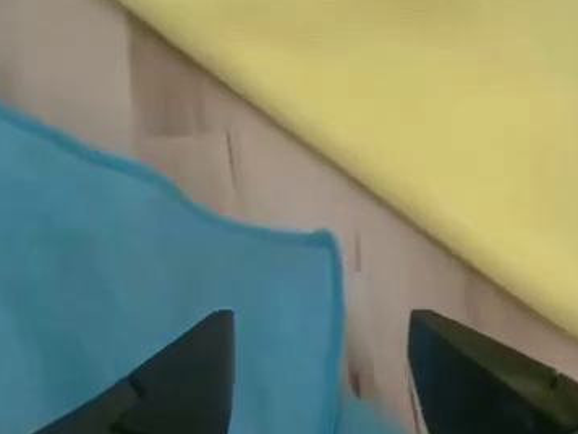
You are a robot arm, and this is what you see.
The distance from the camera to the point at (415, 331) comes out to 0.105 meters.
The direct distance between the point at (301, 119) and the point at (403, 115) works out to 0.041 meters.
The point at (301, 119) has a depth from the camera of 0.213 meters.
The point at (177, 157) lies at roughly 0.210 meters from the camera.
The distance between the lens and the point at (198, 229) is 0.205 meters.
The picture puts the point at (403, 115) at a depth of 0.215 meters.
